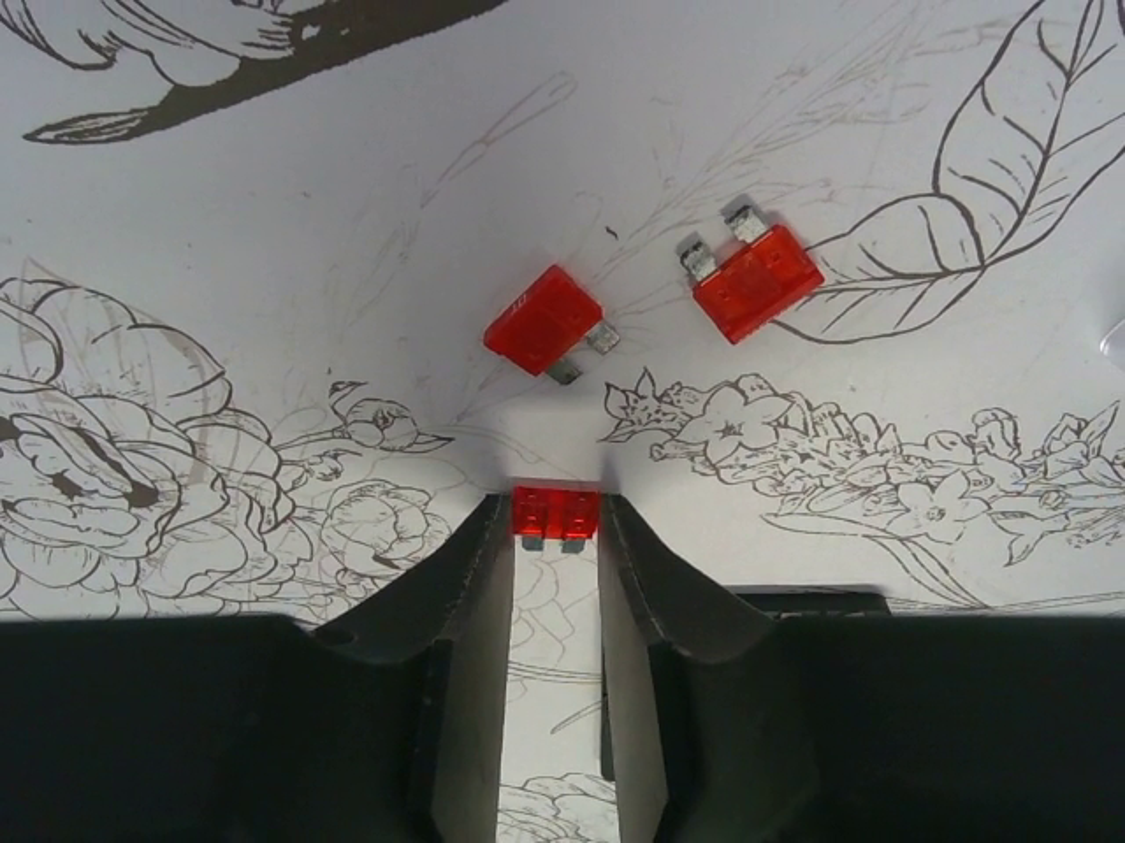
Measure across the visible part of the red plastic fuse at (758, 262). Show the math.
Actual span ≈ 1.9 cm
Endpoints: (700, 306), (794, 235)
Apparent span = √((794 − 700)² + (306 − 235)²) = 118 px
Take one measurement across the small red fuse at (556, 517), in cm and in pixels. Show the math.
Actual span ≈ 1.2 cm
Endpoints: (556, 483), (556, 538)
Apparent span = 538 − 483 = 55 px
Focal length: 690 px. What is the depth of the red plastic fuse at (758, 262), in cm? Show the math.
Depth = focal length × actual span / apparent span = 690 × 1.9 / 118 = 11.1 cm
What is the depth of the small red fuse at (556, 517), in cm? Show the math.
Depth = focal length × actual span / apparent span = 690 × 1.2 / 55 = 15.1 cm
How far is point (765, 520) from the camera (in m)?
0.154
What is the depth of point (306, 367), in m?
0.131
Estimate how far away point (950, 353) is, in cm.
12.8
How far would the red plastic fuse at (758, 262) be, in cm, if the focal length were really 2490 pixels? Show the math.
Depth = focal length × actual span / apparent span = 2490 × 1.9 / 118 = 40.1 cm
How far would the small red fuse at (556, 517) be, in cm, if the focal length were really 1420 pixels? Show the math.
Depth = focal length × actual span / apparent span = 1420 × 1.2 / 55 = 31.0 cm
